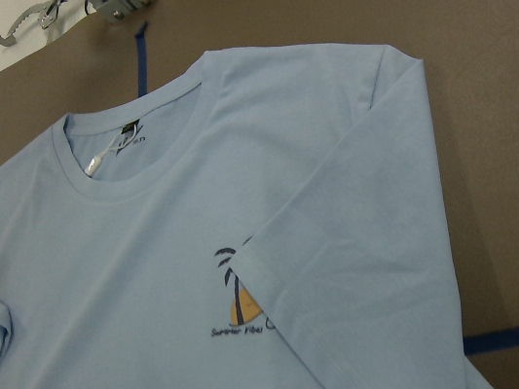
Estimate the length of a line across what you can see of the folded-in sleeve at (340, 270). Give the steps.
True size ≈ 13.7 cm
Opposite edges: (245, 285), (450, 254)
Size in pixels = sqrt((450 - 245)^2 + (285 - 254)^2) = 207 px
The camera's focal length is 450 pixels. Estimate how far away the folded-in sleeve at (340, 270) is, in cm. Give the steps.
Depth = focal length * true size / size in pixels = 450 * 13.7 / 207 = 29.8 cm
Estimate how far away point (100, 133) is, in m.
0.419
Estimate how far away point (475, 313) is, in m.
0.252
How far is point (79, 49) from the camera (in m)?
0.472
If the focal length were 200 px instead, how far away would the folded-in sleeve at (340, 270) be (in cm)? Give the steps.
Depth = focal length * true size / size in pixels = 200 * 13.7 / 207 = 13.2 cm
